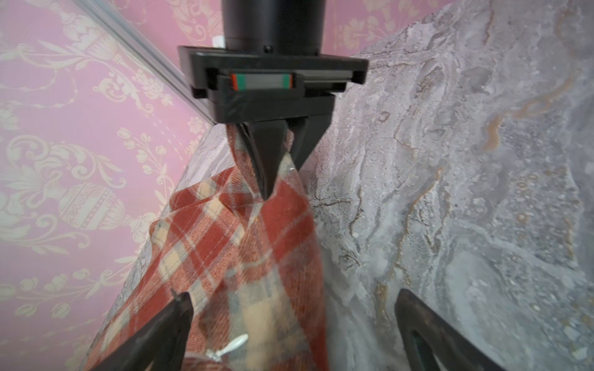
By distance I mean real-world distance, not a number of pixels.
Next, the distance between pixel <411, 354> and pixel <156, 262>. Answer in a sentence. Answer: The distance of pixel <411, 354> from pixel <156, 262> is about 0.365 metres.
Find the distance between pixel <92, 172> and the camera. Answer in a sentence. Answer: The photo places pixel <92, 172> at a depth of 0.402 metres.
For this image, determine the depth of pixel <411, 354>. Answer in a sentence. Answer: Seen from the camera, pixel <411, 354> lies at a depth of 0.084 metres.
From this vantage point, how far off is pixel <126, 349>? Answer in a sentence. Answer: The distance from the camera to pixel <126, 349> is 0.063 metres.
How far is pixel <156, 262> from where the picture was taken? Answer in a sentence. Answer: Pixel <156, 262> is at a depth of 0.329 metres.
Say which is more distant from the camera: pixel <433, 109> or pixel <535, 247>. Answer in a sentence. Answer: From the camera's viewpoint, the farther of pixel <433, 109> and pixel <535, 247> is pixel <433, 109>.
